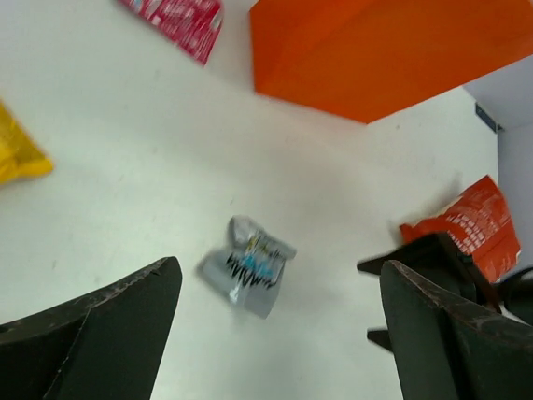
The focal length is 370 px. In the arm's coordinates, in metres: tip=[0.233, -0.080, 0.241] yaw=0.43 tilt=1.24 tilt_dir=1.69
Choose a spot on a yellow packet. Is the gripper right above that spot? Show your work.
Yellow packet: pixel (21, 159)
Spot straight below the gripper: (117, 291)
Gap right in the image ≈ -0.083 m
Gap up in the image ≈ 0.094 m
Image right, in the arm's axes = (cos(yaw), sin(yaw)) = (cos(0.43), sin(0.43)) = (0.909, 0.417)
Image up, in the arm's axes = (-sin(yaw), cos(yaw)) = (-0.417, 0.909)
Move = gap right × image right + gap up × image up = -0.083 × (0.909, 0.417) + 0.094 × (-0.417, 0.909) = (-0.115, 0.051) m
New position = tip + move = (0.233, -0.080) + (-0.115, 0.051) = (0.118, -0.029) m
Length of the move = √((-0.115)² + 0.051²) = 0.126 m
Lined up (within 0.02 m)? 0.126 ≥ 0.02, so no
